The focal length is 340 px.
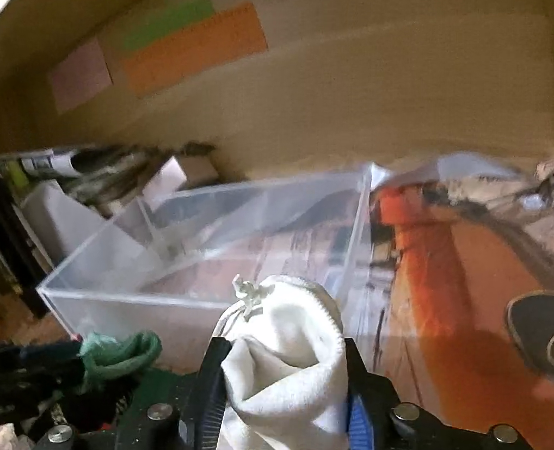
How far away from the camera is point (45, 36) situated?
0.284 m

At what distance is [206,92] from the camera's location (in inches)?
15.25

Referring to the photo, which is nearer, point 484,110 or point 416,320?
point 416,320

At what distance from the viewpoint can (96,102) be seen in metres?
0.439

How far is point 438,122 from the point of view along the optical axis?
0.320 meters

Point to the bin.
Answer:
(202, 309)

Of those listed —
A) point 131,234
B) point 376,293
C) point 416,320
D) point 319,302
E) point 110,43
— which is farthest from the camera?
point 110,43

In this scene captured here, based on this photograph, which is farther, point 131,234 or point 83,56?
point 83,56

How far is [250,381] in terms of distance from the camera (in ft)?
0.306

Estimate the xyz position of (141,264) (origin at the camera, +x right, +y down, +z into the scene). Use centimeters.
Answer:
(-14.7, 4.0, 34.1)

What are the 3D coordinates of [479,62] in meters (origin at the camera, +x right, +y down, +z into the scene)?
(0.203, -0.173, 0.269)

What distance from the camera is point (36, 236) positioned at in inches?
13.58

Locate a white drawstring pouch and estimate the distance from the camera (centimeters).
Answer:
(289,341), 10.5 centimeters

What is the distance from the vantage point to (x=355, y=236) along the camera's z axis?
0.187m

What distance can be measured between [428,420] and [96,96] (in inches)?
21.32

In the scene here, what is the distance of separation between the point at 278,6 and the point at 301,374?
356 mm

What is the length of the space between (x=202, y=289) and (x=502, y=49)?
38.9cm

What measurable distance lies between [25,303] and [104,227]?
0.690 feet

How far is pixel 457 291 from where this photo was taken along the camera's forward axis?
21.5 centimetres
